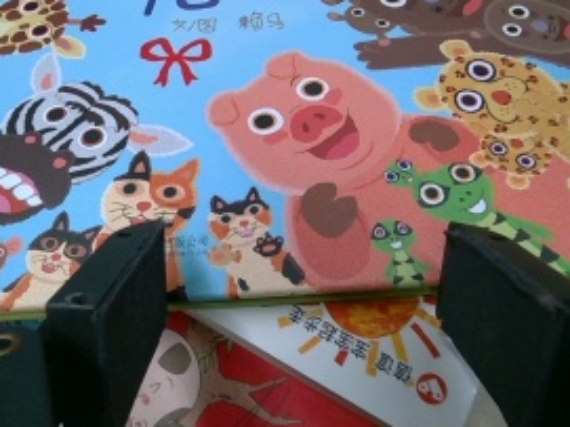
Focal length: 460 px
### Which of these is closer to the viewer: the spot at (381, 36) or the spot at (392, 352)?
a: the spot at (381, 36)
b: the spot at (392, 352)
b: the spot at (392, 352)

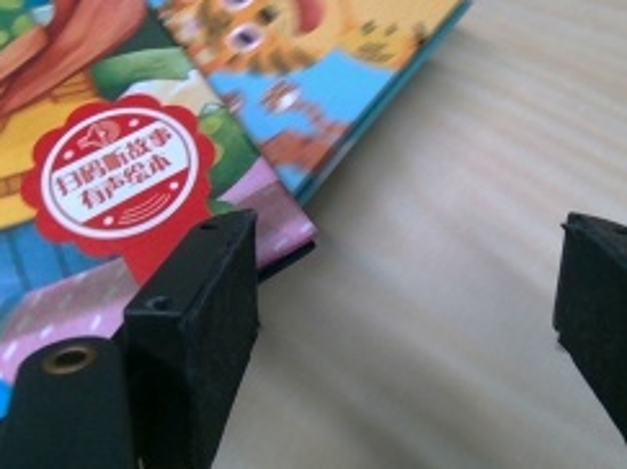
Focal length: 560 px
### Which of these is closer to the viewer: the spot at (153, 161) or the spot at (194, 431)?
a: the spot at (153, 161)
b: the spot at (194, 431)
b: the spot at (194, 431)

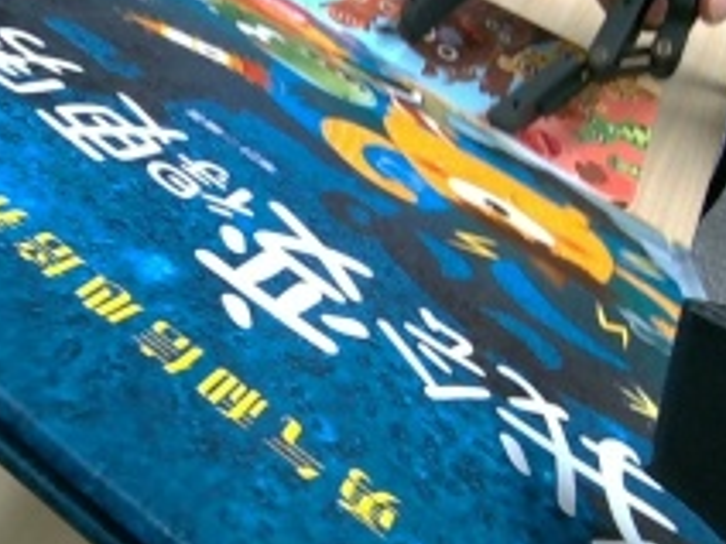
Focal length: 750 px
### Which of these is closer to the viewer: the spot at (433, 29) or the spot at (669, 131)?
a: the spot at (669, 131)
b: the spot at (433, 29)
b: the spot at (433, 29)

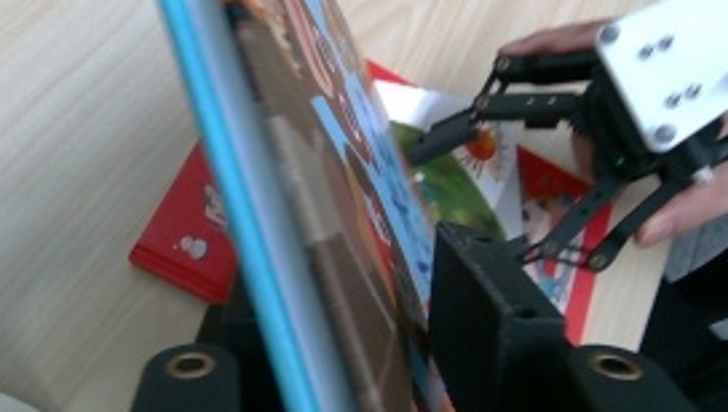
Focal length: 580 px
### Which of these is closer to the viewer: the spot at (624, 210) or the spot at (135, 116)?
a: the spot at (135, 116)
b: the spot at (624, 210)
a: the spot at (135, 116)

